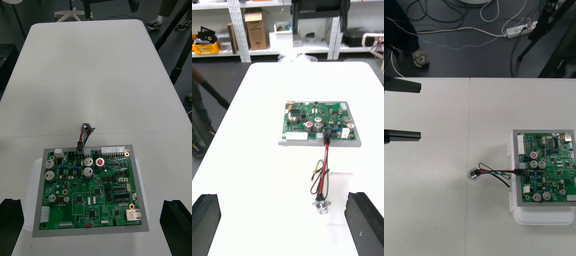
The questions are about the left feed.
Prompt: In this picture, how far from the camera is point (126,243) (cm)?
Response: 37.7 cm

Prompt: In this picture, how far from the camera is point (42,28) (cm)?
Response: 97.9 cm

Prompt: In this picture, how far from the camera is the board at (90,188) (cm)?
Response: 29.5 cm

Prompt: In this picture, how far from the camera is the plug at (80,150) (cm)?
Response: 33.0 cm

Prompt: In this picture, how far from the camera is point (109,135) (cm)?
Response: 54.3 cm

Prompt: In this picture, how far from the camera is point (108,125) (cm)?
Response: 56.7 cm

